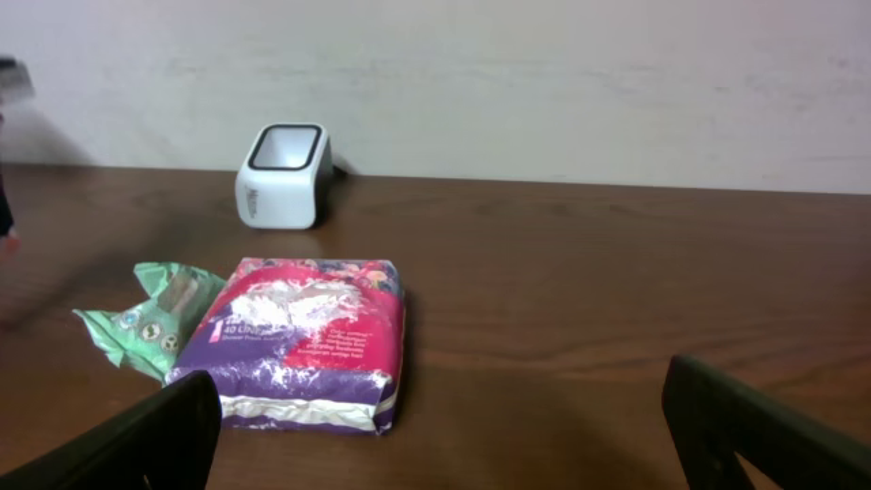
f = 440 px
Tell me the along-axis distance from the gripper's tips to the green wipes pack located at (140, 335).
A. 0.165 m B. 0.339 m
A.
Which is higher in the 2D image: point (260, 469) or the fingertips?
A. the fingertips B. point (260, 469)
A.
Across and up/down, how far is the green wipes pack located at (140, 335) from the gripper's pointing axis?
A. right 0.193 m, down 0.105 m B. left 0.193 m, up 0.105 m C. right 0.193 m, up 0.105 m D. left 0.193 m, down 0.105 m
D.
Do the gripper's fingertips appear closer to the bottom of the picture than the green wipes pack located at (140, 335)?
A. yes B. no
A.
